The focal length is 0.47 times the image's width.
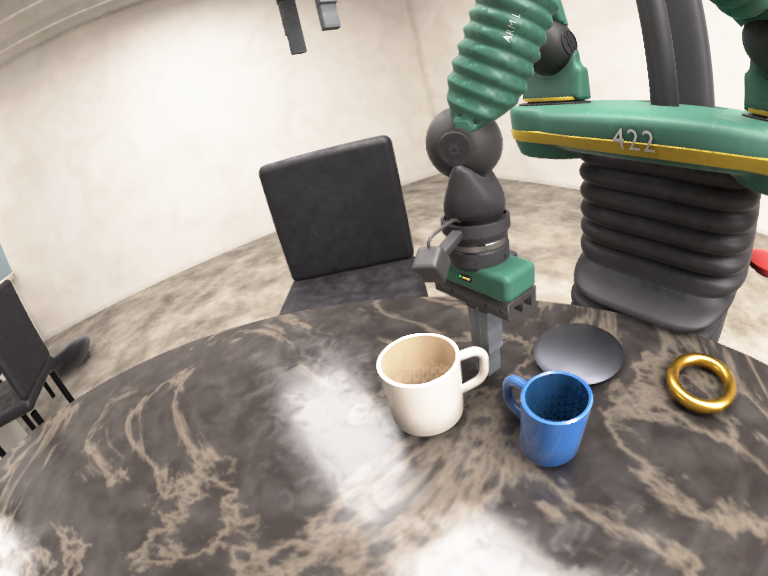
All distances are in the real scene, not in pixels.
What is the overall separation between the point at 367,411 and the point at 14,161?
4.60m

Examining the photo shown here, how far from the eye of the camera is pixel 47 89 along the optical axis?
7.381ft

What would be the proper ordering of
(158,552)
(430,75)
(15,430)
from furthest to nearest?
1. (430,75)
2. (15,430)
3. (158,552)

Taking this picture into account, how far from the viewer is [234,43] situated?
3.21 meters

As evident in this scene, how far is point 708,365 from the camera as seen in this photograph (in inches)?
12.94

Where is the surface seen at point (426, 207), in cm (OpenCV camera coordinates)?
(44.7, -84.7, 375.1)

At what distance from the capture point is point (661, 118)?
0.987 feet

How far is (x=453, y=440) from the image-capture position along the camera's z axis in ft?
1.23

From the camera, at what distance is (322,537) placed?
0.964ft

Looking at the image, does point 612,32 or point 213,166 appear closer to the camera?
point 612,32

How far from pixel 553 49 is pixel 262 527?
2.485 ft

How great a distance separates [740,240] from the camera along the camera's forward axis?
34.2 centimetres

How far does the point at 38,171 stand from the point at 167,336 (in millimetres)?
2615

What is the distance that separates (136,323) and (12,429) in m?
1.63

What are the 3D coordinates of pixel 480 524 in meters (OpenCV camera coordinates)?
(0.088, 0.217, 0.277)

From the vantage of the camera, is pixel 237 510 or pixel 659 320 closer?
pixel 237 510

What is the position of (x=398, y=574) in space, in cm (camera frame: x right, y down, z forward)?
(1.3, 25.0, 24.9)

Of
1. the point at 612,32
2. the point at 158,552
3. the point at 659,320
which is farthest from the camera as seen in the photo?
the point at 612,32

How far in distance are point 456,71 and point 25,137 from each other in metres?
4.59

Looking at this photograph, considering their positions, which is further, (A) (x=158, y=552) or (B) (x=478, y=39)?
(A) (x=158, y=552)

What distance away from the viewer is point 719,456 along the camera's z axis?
0.23m

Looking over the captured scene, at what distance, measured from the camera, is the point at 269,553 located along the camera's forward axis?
28.1 centimetres

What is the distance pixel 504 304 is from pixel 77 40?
15.429 feet
